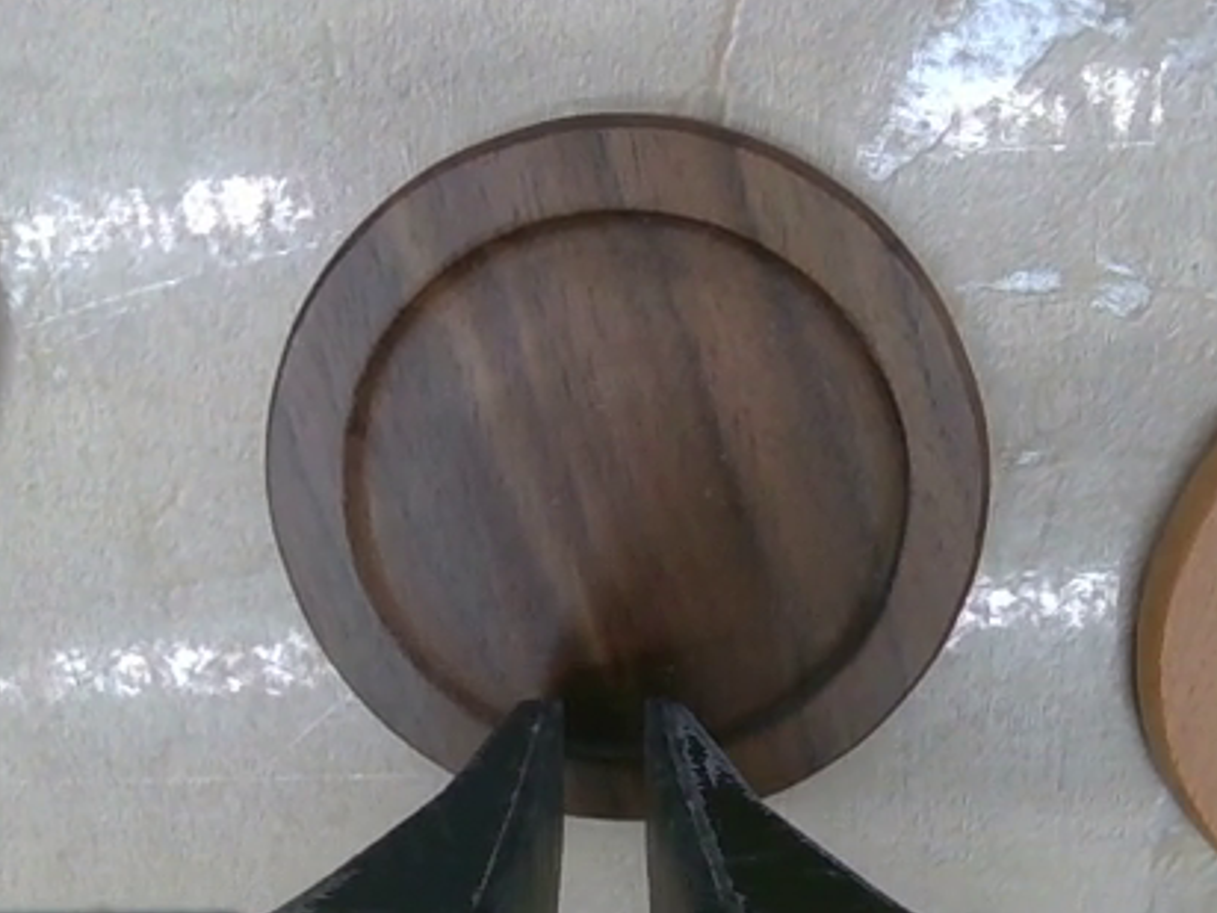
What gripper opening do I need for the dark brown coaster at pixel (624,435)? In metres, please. 0.089
